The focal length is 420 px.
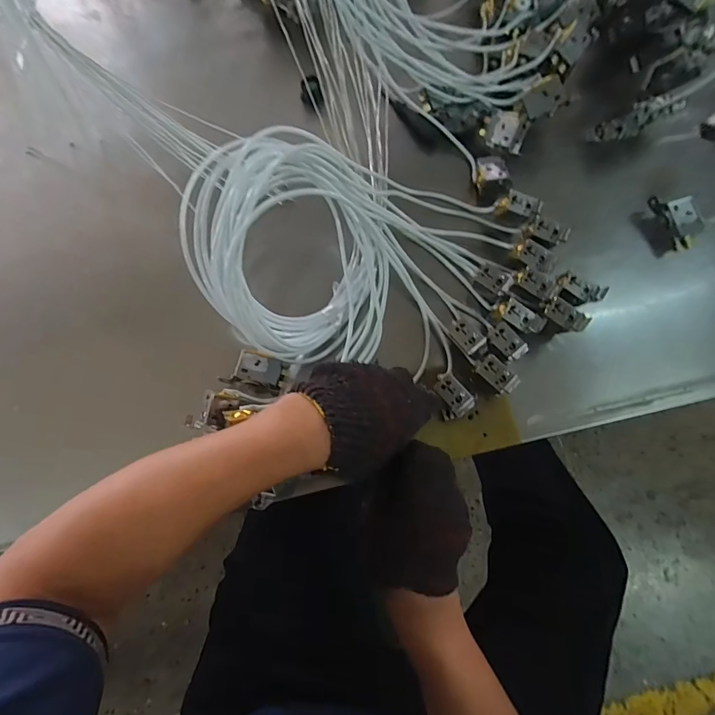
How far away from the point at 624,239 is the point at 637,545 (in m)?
0.892

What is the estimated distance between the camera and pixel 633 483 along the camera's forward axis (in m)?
1.067

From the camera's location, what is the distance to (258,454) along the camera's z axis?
0.294m

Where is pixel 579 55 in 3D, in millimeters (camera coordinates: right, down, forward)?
(262, -357, 492)

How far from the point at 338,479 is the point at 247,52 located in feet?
2.200

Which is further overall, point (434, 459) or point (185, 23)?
point (185, 23)

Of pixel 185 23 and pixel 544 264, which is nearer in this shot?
pixel 544 264

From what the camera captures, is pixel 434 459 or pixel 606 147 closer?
pixel 434 459

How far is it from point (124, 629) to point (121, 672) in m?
0.098

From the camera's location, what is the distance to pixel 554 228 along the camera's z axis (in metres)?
0.443

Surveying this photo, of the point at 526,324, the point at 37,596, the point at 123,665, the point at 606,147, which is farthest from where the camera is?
the point at 123,665

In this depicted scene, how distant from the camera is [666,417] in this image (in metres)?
1.023

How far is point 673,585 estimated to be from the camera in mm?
971

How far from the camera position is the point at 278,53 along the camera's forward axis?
0.665 meters

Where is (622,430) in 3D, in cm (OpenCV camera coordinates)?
(69.1, 19.0, 108.6)

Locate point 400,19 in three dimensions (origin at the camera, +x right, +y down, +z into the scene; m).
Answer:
(0.052, -0.408, 0.504)

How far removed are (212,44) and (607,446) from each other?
1.239 metres

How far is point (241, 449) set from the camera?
0.293m

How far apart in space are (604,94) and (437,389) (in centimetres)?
53.7

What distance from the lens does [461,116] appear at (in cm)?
52.7

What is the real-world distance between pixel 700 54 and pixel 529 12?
20.9cm

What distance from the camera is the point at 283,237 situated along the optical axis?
540 mm

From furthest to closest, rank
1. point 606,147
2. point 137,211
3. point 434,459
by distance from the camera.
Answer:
point 137,211 → point 606,147 → point 434,459
